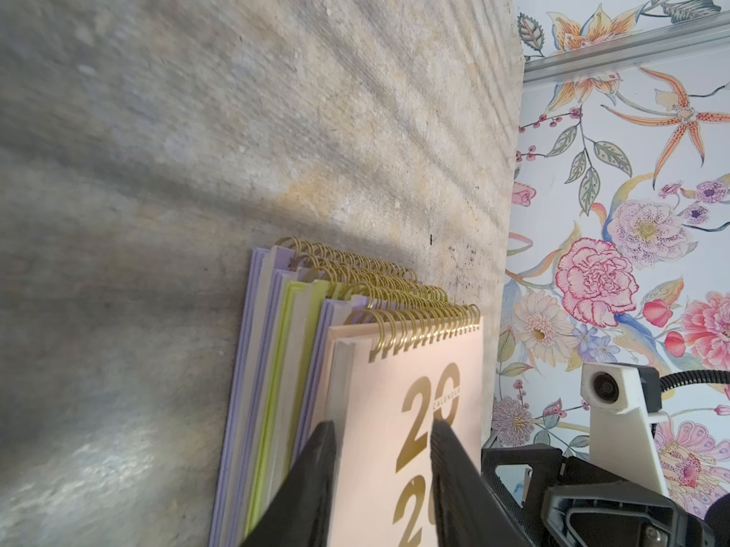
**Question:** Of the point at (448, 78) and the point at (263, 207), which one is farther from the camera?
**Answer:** point at (448, 78)

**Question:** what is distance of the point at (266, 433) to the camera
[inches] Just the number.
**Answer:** 4.7

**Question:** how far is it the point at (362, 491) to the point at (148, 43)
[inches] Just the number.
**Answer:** 6.3

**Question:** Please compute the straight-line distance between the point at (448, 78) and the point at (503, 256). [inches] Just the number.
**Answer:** 14.0

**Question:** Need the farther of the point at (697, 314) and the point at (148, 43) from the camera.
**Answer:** point at (697, 314)

